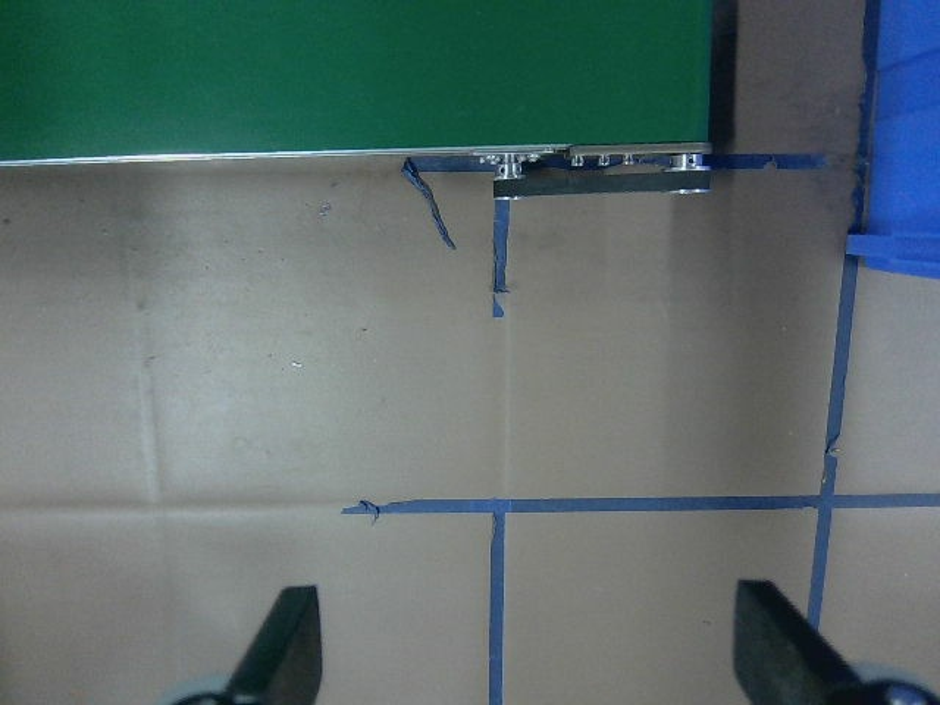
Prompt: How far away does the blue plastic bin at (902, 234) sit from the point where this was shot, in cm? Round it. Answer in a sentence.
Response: The camera's distance to the blue plastic bin at (902, 234) comes out to 41 centimeters.

